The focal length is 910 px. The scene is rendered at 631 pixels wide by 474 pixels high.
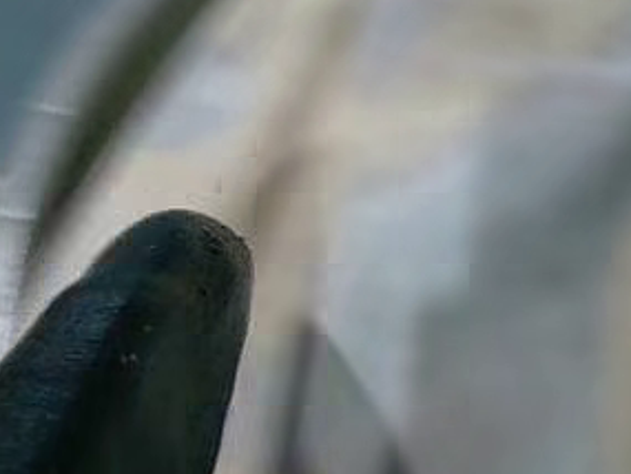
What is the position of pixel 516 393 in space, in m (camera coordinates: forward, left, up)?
(0.109, -0.025, -0.020)

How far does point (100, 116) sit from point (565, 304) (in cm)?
15.8

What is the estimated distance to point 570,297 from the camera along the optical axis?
4.42 inches

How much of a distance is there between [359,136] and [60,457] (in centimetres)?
8.0

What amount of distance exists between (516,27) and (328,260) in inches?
1.80

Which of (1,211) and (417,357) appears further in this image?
(1,211)

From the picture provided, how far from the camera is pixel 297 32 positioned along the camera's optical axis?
0.16 metres

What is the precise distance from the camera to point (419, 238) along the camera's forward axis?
0.395 ft

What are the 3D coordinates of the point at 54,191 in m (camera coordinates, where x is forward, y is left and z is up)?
(0.231, 0.062, 0.011)

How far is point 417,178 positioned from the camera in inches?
4.91

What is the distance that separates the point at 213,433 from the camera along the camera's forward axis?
91 mm

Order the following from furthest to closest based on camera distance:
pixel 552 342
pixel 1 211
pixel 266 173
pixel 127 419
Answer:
pixel 1 211 → pixel 266 173 → pixel 552 342 → pixel 127 419

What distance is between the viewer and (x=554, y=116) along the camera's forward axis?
12.0 centimetres

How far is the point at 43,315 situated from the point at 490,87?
72 millimetres

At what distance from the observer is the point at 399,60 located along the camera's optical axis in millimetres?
140

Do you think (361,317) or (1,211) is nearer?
(361,317)

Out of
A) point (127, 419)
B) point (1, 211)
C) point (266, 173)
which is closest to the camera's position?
point (127, 419)

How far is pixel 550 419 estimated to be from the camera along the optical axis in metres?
0.11

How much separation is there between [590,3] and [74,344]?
9.3cm

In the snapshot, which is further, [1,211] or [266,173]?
[1,211]

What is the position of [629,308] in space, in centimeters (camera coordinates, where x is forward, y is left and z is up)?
(11.0, -4.0, -0.9)

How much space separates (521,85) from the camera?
12.6 cm
